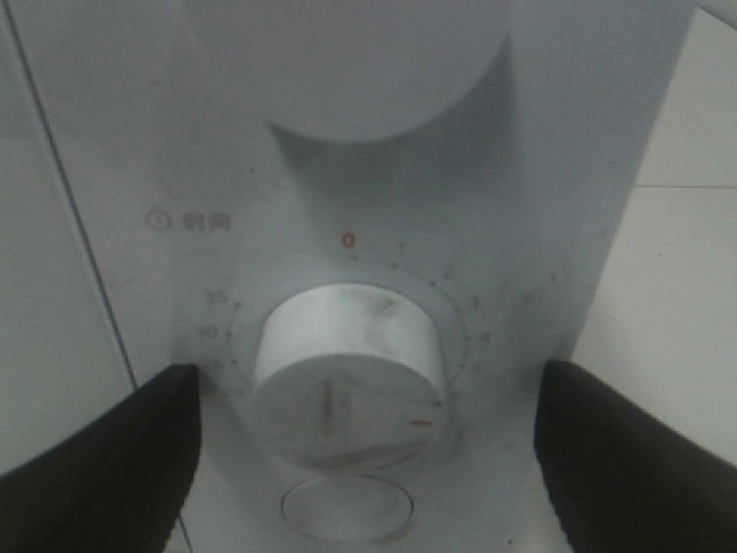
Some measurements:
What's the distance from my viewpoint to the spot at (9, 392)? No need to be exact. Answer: Looks like 13 cm.
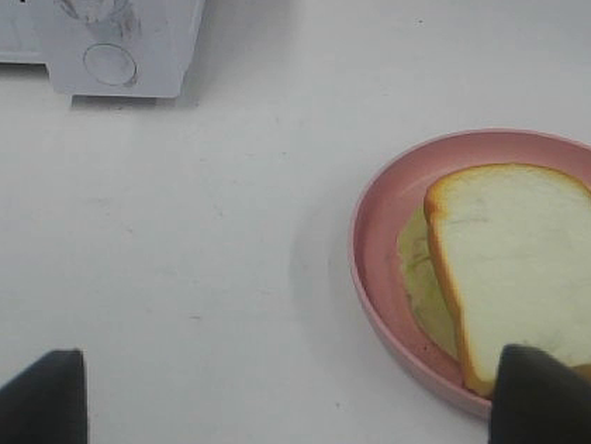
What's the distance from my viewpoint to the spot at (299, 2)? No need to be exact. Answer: Looks like 63 cm.
